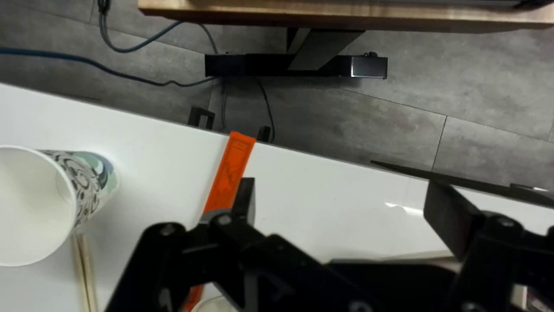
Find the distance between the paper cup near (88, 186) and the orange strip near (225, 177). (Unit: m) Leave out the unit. 0.130
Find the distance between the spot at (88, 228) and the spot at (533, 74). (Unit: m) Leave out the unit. 1.673
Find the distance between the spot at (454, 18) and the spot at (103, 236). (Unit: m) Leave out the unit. 0.537
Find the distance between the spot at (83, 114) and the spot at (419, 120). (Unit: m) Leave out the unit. 1.260
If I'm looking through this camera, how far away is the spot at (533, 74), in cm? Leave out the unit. 133.8
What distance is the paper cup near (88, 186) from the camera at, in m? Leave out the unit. 0.254
